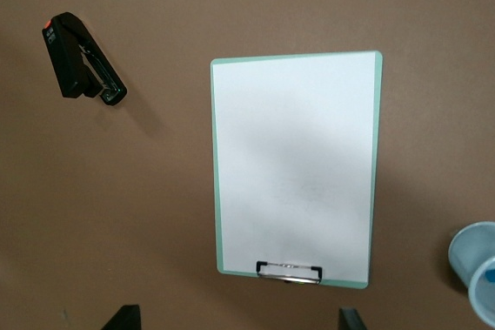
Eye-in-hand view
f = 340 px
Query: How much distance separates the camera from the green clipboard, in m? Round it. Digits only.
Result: 0.45
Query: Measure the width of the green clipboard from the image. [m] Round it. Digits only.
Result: 0.22
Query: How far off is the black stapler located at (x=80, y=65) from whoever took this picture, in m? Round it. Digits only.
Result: 0.44
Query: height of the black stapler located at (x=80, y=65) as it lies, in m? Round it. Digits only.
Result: 0.09
